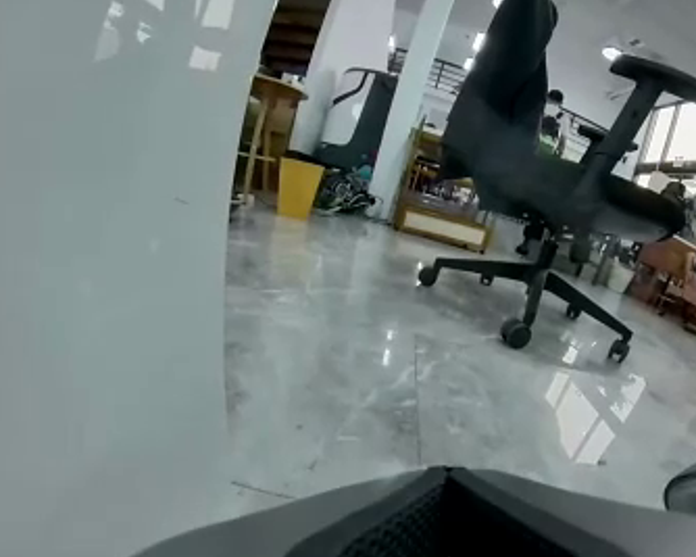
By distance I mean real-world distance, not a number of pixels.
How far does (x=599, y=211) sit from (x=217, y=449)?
2.699ft

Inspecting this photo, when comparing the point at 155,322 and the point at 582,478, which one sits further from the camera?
the point at 582,478

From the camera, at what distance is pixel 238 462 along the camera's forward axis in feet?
0.892

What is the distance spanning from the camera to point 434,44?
7.219 feet

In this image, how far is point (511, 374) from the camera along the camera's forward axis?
0.500m

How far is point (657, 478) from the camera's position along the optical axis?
0.244m

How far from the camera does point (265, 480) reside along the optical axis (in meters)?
0.256

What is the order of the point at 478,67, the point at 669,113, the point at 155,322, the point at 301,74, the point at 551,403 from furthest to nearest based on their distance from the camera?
the point at 669,113 > the point at 301,74 > the point at 478,67 > the point at 551,403 > the point at 155,322

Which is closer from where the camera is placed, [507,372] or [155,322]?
[155,322]

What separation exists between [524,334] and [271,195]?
227.2cm

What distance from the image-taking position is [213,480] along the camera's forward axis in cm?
21.9

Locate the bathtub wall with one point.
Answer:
[23, 165]

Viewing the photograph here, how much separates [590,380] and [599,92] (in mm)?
7881

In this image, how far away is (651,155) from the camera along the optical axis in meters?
4.820

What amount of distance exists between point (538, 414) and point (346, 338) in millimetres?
341

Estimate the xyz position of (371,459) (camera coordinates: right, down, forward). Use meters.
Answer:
(0.017, 0.185, 0.293)

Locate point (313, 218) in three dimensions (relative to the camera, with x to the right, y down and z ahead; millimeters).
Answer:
(-195, -337, 1807)

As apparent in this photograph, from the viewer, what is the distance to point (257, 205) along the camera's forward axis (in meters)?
1.829
